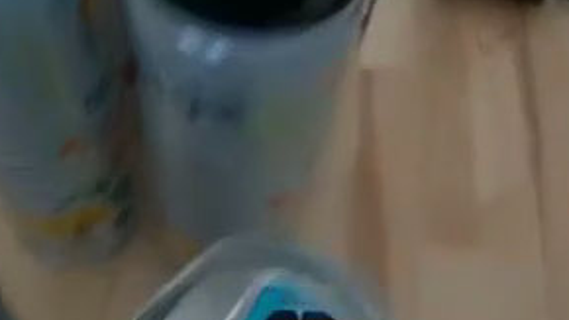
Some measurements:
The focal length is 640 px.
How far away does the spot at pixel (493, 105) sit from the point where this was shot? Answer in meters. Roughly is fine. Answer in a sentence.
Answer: From where the picture was taken, the spot at pixel (493, 105) is about 0.53 m away.
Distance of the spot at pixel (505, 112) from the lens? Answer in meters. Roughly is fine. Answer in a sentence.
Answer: The spot at pixel (505, 112) sits 0.53 m from the camera.
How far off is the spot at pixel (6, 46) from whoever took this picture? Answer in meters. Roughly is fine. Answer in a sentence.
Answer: The z-distance from the camera to the spot at pixel (6, 46) is 0.15 m.
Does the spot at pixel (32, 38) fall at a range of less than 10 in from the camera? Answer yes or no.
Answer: Yes.
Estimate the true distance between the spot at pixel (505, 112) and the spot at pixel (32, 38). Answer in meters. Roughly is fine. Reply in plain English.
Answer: Straight-line distance, the spot at pixel (505, 112) to the spot at pixel (32, 38): 0.44 m.
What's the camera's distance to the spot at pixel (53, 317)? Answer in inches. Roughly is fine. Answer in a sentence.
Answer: The z-distance from the camera to the spot at pixel (53, 317) is 10 in.
